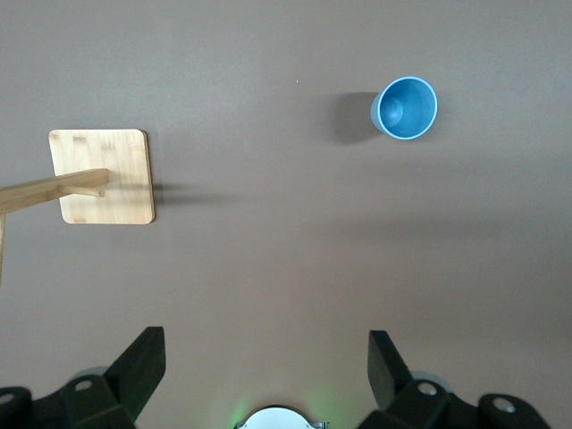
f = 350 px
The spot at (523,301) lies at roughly 0.63 m from the camera.
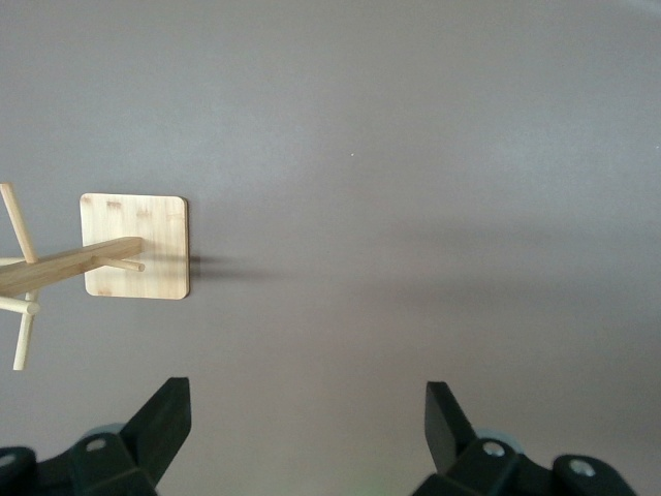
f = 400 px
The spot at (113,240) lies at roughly 0.58 m from the camera.
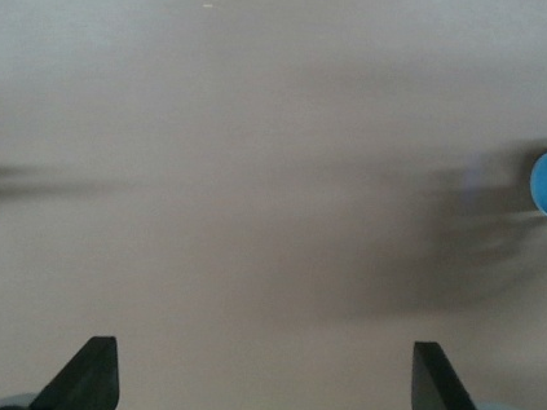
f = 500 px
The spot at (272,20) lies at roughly 0.51 m from the camera.
